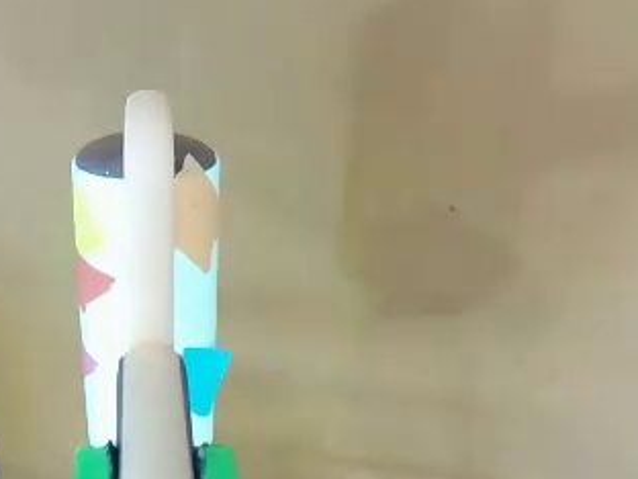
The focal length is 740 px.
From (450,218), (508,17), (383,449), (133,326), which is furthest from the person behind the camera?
(383,449)

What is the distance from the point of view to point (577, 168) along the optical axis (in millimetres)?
279

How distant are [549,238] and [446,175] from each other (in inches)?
1.93

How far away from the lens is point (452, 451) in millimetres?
346

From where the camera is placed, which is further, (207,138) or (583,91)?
(207,138)

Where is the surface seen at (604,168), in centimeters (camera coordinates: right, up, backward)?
(11.2, 2.8, -27.6)

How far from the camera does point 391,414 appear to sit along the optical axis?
1.142 feet

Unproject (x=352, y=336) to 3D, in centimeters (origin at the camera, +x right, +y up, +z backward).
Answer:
(1.6, -4.4, -33.8)

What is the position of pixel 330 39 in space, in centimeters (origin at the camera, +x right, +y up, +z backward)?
(0.6, 7.9, -29.0)

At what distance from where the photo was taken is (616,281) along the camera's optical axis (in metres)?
0.291

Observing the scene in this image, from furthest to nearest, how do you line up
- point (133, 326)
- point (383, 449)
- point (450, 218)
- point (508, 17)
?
point (383, 449) → point (450, 218) → point (508, 17) → point (133, 326)

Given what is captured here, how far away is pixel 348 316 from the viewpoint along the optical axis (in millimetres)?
335

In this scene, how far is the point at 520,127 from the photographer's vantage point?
281 mm

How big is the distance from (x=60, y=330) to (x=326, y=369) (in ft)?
0.508

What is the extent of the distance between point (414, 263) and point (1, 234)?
223 mm

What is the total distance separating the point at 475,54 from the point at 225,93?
0.349ft

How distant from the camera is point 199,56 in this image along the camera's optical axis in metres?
0.308

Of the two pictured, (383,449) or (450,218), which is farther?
(383,449)

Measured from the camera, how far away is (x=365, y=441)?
0.359 meters

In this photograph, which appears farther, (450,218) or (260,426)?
(260,426)

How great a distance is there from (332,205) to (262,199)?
3.2cm

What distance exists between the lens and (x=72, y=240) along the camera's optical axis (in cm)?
36.5

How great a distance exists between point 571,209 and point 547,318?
0.160ft
